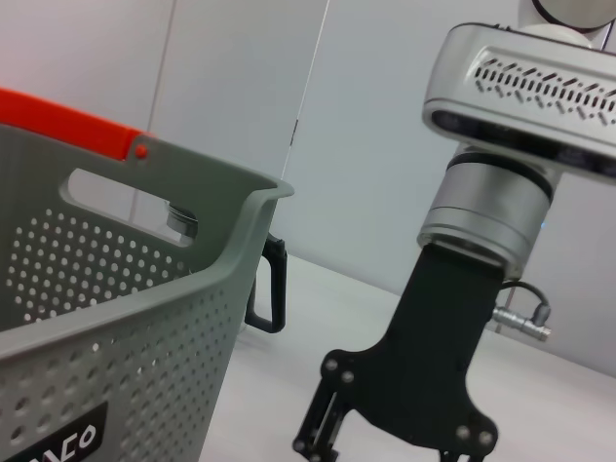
Prompt: Camera distance of the spot at 245,415?
[A] 280 mm [B] 460 mm
Response: B

Prompt: Camera distance of the spot at 81,245?
[A] 129 mm [B] 232 mm [C] 414 mm
Response: C

Prompt: Camera distance of the spot at 59,83?
[A] 2669 mm [B] 1497 mm [C] 471 mm [D] 840 mm
Response: C

Prompt: Camera distance of the spot at 35,207?
[A] 748 mm [B] 419 mm
Response: B

Prompt: Camera distance of the spot at 310,121?
[A] 429 mm [B] 294 mm [C] 624 mm [D] 909 mm
Response: D

Prompt: Camera distance of the spot at 486,436?
[A] 970 mm [B] 526 mm [C] 285 mm
Response: C

Prompt: Check whether the distance from the camera to the spot at 343,405 exceeds 510 mm.
[A] No [B] Yes
Response: A

Prompt: What is the direct line distance between the spot at 81,245 and the spot at 245,415?
[A] 39 mm [B] 178 mm [C] 381 mm [D] 83 mm
Response: B

